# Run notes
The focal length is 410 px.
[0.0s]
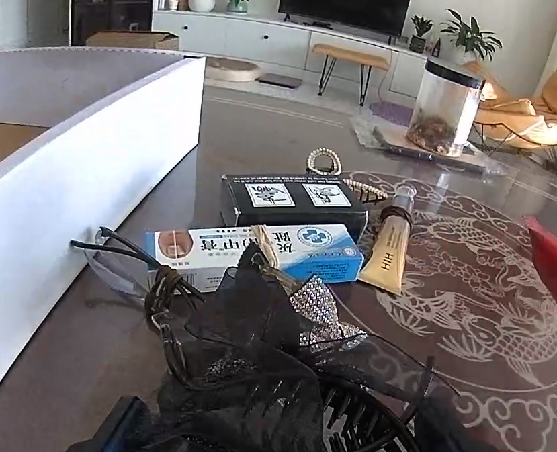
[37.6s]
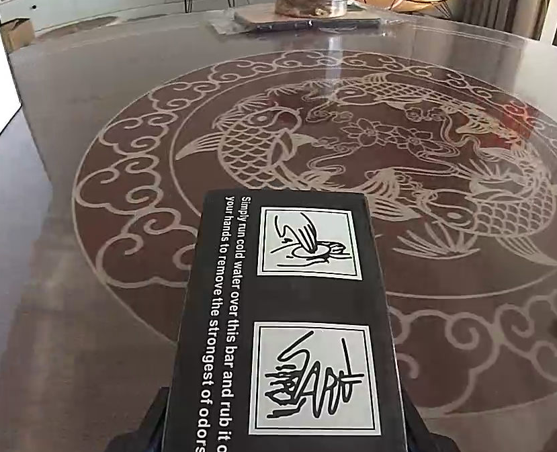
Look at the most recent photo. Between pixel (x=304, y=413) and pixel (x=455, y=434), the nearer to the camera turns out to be pixel (x=304, y=413).
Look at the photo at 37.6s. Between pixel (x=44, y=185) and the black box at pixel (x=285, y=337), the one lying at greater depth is pixel (x=44, y=185).
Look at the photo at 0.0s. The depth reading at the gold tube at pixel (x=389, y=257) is 311mm.
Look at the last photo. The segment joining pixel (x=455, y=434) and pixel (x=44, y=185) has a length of 238mm.
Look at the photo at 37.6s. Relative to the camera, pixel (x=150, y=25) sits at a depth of 464mm.
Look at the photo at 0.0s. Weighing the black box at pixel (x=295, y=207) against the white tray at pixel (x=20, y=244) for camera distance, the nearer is the white tray.
